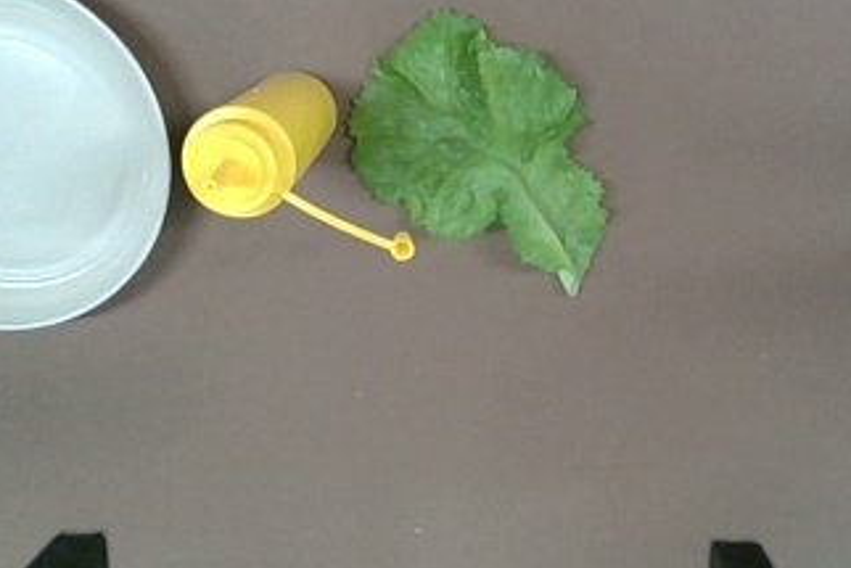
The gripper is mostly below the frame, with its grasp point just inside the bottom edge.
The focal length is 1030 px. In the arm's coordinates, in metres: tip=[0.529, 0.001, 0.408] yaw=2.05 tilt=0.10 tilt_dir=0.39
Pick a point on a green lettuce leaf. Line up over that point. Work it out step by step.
Green lettuce leaf: pixel (463, 120)
Where the gripper would land: (463, 144)
Offset right in the picture ≈ 0.001 m
Offset up in the picture ≈ 0.013 m
Picture right, in the arm's axes = (cos(yaw), sin(yaw)) = (cos(2.05), sin(2.05)) = (-0.461, 0.887)
Picture up, in the arm's axes = (-sin(yaw), cos(yaw)) = (-0.887, -0.461)
Move = offset right × picture right + offset up × picture up = 0.001 × (-0.461, 0.887) + 0.013 × (-0.887, -0.461) = (-0.012, -0.005) m
Target = tip + move = (0.529, 0.001) + (-0.012, -0.005) = (0.517, -0.004) m
Distance to move = √((-0.012)² + (-0.005)²) = 0.013 m
Lined up before the move (within 0.02 m)? 0.013 < 0.02, so yes
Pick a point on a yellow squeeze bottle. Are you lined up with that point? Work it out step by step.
Yellow squeeze bottle: pixel (252, 146)
Where the gripper would land: (463, 144)
Offset right in the picture ≈ -0.081 m
Offset up in the picture ≈ 0.023 m
Picture right, in the arm's axes = (cos(yaw), sin(yaw)) = (cos(2.05), sin(2.05)) = (-0.461, 0.887)
Picture up, in the arm's axes = (-sin(yaw), cos(yaw)) = (-0.887, -0.461)
Move = offset right × picture right + offset up × picture up = -0.081 × (-0.461, 0.887) + 0.023 × (-0.887, -0.461) = (0.017, -0.082) m
Target = tip + move = (0.529, 0.001) + (0.017, -0.082) = (0.546, -0.081) m
Distance to move = √(0.017² + (-0.082)²) = 0.084 m
Lined up (within 0.02 m)? 0.084 ≥ 0.02, so no
